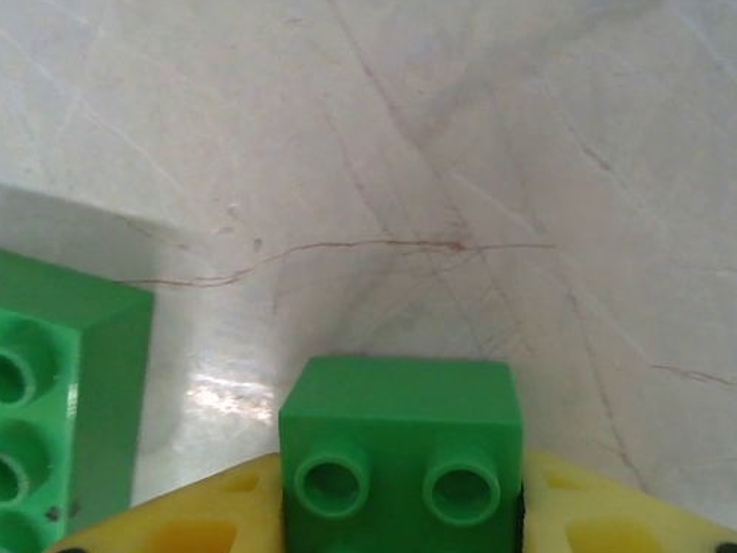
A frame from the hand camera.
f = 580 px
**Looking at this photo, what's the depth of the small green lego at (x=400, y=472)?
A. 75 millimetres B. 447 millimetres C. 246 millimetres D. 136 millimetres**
A. 75 millimetres

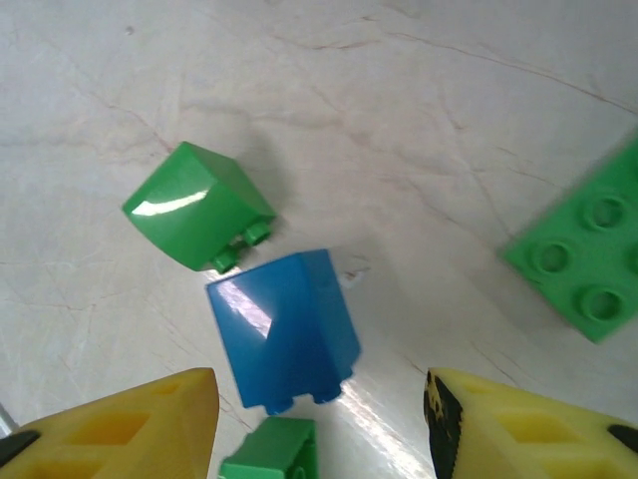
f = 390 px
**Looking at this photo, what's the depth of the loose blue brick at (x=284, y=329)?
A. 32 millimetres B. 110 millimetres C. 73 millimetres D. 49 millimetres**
B. 110 millimetres

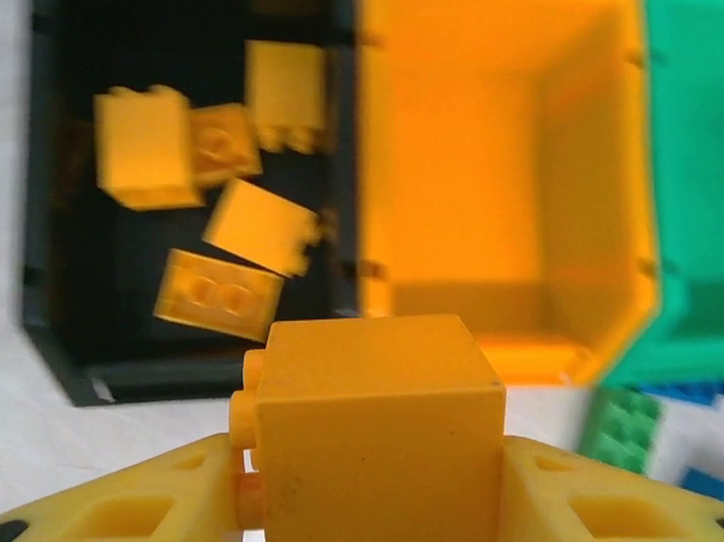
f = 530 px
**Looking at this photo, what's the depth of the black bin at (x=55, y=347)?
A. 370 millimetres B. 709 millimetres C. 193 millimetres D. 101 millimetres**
C. 193 millimetres

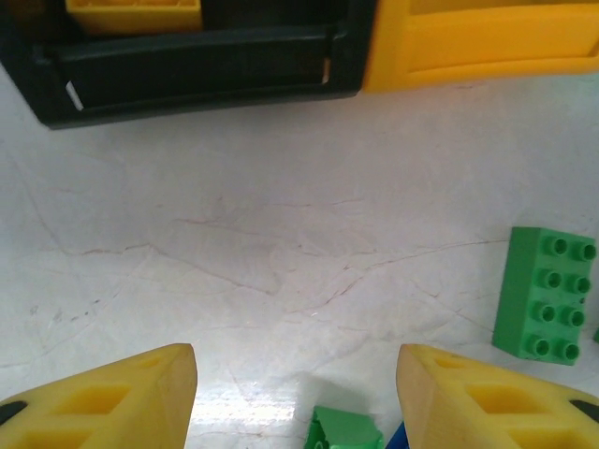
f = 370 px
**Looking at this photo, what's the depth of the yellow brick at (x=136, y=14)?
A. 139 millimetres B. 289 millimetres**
A. 139 millimetres

